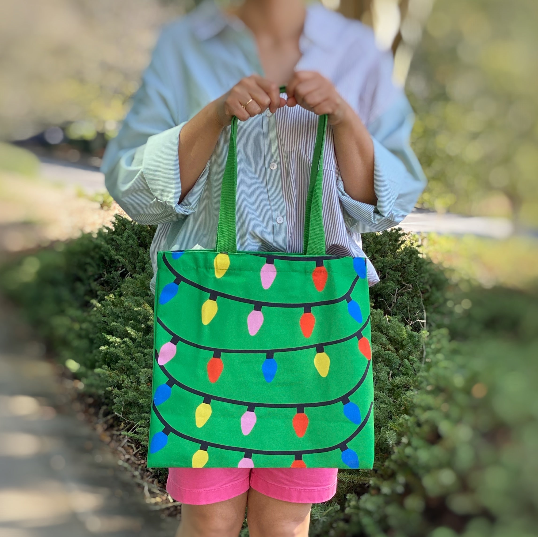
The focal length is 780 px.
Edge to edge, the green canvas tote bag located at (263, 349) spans 1.2 feet.
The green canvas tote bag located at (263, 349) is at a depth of 4.5 feet.
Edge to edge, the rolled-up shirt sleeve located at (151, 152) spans 0.6 feet.
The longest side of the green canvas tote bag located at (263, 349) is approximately 2.0 feet.
